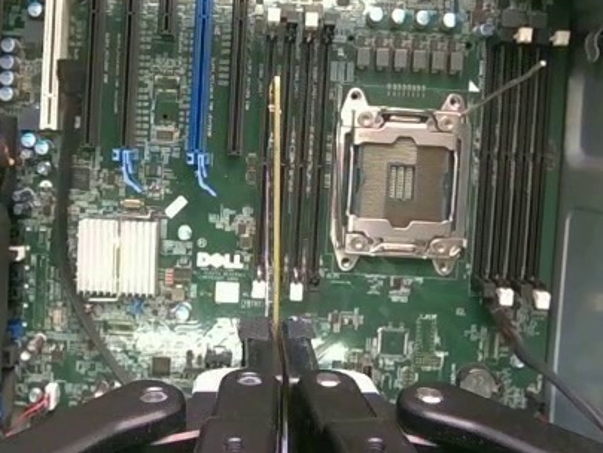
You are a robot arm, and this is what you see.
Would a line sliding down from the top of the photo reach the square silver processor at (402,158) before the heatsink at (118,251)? Yes.
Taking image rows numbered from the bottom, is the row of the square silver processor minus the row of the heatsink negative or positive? Positive.
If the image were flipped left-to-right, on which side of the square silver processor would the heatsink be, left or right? Right.
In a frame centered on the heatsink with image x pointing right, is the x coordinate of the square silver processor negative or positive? Positive.
